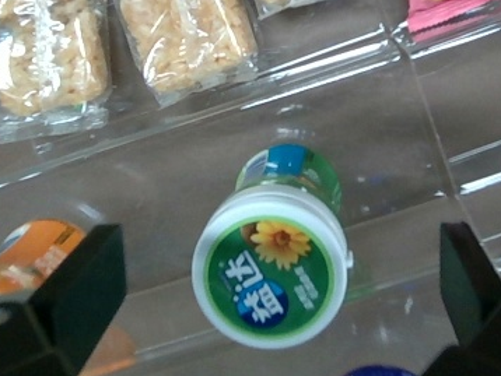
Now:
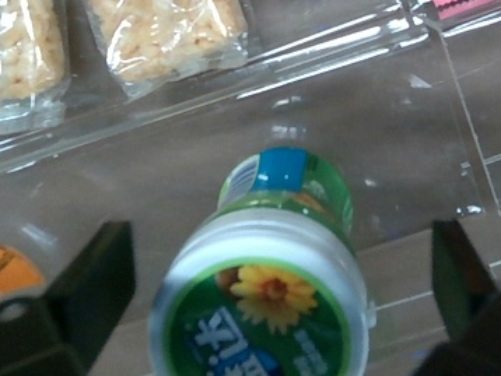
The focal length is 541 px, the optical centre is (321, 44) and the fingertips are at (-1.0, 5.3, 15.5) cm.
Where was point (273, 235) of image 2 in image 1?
[280, 201]
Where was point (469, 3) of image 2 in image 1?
[436, 30]
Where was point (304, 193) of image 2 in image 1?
[302, 177]
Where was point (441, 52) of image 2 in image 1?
[410, 70]
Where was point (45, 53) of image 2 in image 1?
[94, 69]
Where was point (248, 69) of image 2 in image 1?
[257, 82]
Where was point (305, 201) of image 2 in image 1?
[303, 182]
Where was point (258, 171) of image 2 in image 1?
[267, 161]
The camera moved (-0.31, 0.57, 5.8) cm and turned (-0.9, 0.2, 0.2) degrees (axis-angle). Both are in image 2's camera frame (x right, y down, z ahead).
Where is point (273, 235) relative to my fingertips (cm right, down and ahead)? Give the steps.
Same point in image 1: (280, 201)
Lens distortion: small
Corrected for the turn = (280, 201) rotated by (0.9, -0.2, -0.2) degrees = (279, 192)
Disparity in y = 192 - 235 = -43 px
Pixels from centre = 192 - 44 = 148 px
Depth = (focal length · move down - pixels from centre · move ahead) / disparity = (541 · 0.57 - 148 · 5.8) / (-43) = (308.37 - 858.4) / (-43) = -550.03 / (-43) = 12.8 cm
Right of the camera = (x - centre x) · depth / focal length = (273 - 321) · 12.8 / 541 = -1.1 cm
Down from the camera = (y - centre y) · depth / focal length = (235 - 44) · 12.8 / 541 = 4.5 cm
From the fingertips = (right, down, depth) - fingertips = (-1.1, 4.5, 12.8) - (-1.0, 5.3, 15.5) = (-0.1, -0.8, -2.7) cm
Is that point where the fingertips would close? maybe
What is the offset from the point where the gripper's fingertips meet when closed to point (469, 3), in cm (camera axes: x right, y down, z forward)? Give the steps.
Same point in image 1: (436, 30)
Lens distortion: small
Corrected for the turn = (436, 30) rotated by (0.9, -0.2, -0.2) degrees = (434, 21)
Disparity in x = 434 - 469 = -35 px
Pixels from centre = 434 - 321 = 113 px
Depth = (focal length · move right - pixels from centre · move ahead) / disparity = (541 · (-0.31) - 113 · 5.8) / (-35) = (-167.71 - 655.4) / (-35) = -823.11 / (-35) = 23.5 cm
Right of the camera = (x - centre x) · depth / focal length = (469 - 321) · 23.5 / 541 = 6.4 cm
Down from the camera = (y - centre y) · depth / focal length = (3 - 44) · 23.5 / 541 = -1.8 cm
From the fingertips = (right, down, depth) - fingertips = (6.4, -1.8, 23.5) - (-1.0, 5.3, 15.5) = (7.4, -7.1, 8.0) cm
Is that point where the fingertips would close? no
